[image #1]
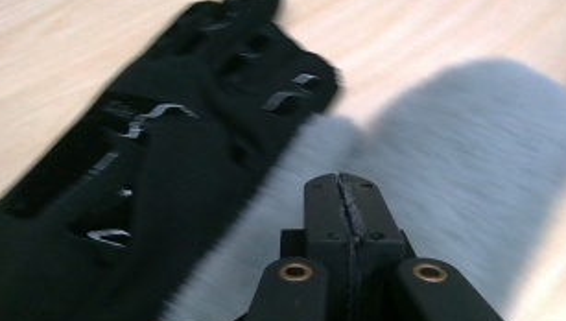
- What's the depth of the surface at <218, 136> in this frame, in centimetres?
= 17.4
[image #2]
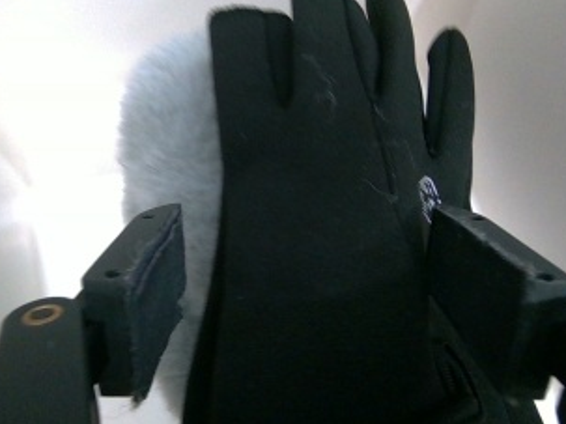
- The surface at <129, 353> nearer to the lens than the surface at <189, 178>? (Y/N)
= Y.
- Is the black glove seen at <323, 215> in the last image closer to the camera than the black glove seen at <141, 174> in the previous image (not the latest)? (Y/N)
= Y.
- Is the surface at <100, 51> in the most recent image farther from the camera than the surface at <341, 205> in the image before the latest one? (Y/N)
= Y.
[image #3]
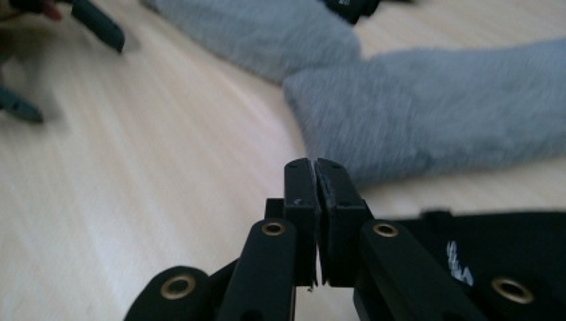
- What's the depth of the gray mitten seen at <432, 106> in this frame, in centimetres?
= 15.8
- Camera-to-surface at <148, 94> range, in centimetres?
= 21.3
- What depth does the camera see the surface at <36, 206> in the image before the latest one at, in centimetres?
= 18.5
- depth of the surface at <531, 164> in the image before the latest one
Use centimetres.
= 22.2
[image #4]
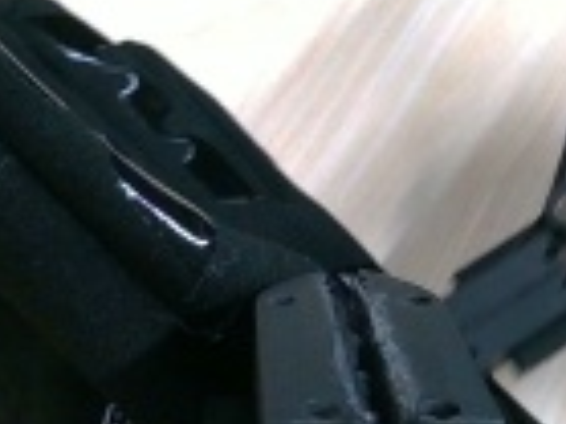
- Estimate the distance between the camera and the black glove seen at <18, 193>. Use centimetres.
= 10.0
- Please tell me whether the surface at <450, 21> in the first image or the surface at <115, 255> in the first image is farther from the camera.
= surface at <450, 21> in the first image
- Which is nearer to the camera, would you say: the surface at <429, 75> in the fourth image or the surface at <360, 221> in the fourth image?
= surface at <360, 221> in the fourth image
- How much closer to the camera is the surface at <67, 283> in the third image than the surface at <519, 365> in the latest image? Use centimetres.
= 5.0
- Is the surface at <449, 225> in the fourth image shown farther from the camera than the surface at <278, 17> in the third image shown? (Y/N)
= Y.
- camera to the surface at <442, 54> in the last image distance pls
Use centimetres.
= 30.3
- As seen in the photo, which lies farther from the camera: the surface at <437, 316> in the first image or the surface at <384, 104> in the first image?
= surface at <384, 104> in the first image
